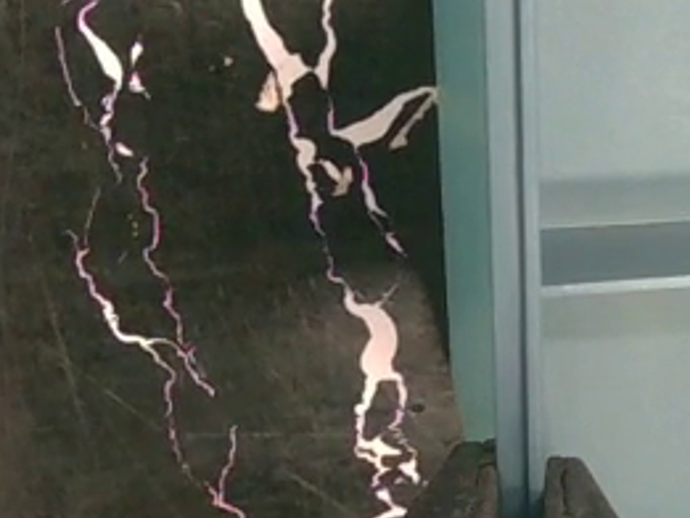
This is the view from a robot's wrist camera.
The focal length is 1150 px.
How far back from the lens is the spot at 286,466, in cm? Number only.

26.8

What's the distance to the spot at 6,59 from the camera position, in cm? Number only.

24.3

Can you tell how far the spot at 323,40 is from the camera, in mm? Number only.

241

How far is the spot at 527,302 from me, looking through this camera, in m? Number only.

0.120

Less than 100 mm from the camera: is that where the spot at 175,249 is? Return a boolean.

false

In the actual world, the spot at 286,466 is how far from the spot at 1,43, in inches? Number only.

4.2

